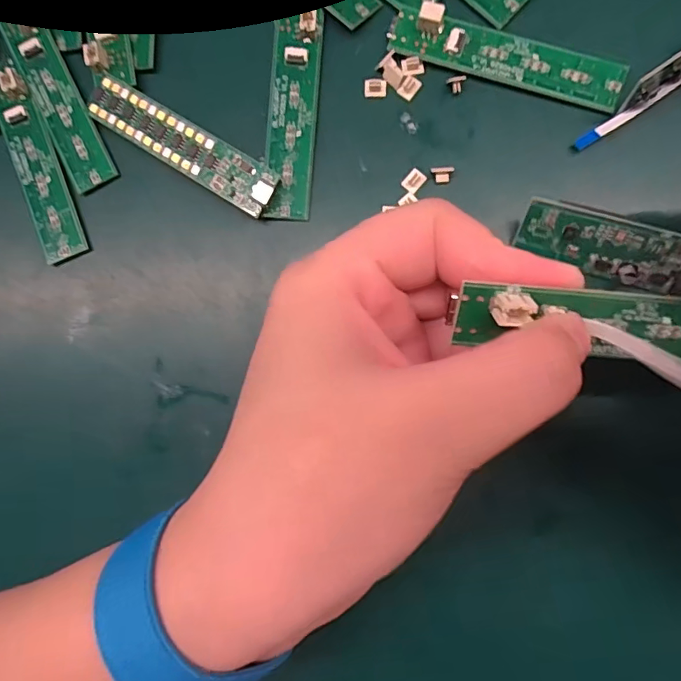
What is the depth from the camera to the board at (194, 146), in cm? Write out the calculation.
Opposite edges: (93, 92), (271, 198)
Physical size across the line of sight ≈ 7.7 cm
Size in the image = √((271 - 93)² + (198 - 92)²) = 207 px
Focal length ≈ 520 px
Depth = focal length · physical size / size in the image = 520 · 7.7 / 207 = 19.3 cm
